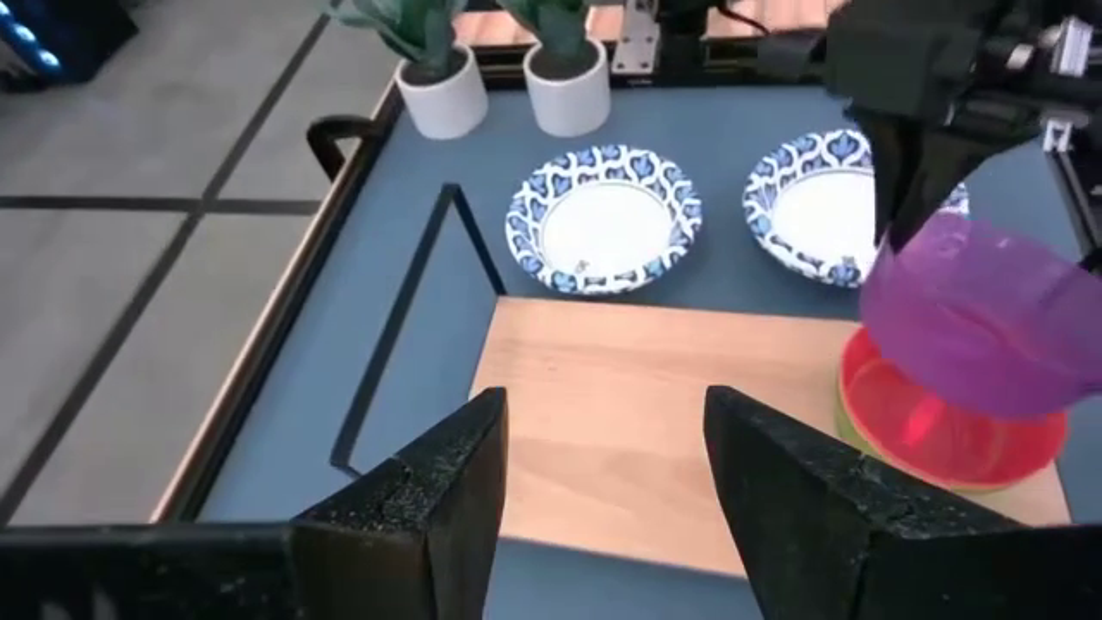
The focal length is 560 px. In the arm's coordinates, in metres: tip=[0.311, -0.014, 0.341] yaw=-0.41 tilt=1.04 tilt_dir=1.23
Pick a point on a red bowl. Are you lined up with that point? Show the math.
Red bowl: at (946, 429)
Where the gripper would land if it went straight down: below the image
Gap right in the image ≈ 0.206 m
Gap up in the image ≈ 0.111 m
Image right, in the arm's axes = (cos(yaw), sin(yaw)) = (cos(-0.41), sin(-0.41)) = (0.917, -0.399)
Image up, in the arm's axes = (-sin(yaw), cos(yaw)) = (0.399, 0.917)
Move = gap right × image right + gap up × image up = 0.206 × (0.917, -0.399) + 0.111 × (0.399, 0.917) = (0.233, 0.020) m
New position = tip + move = (0.311, -0.014) + (0.233, 0.020) = (0.544, 0.006) m
Length of the move = √(0.233² + 0.020²) = 0.234 m
Lined up (within 0.02 m)? 0.234 ≥ 0.02, so no
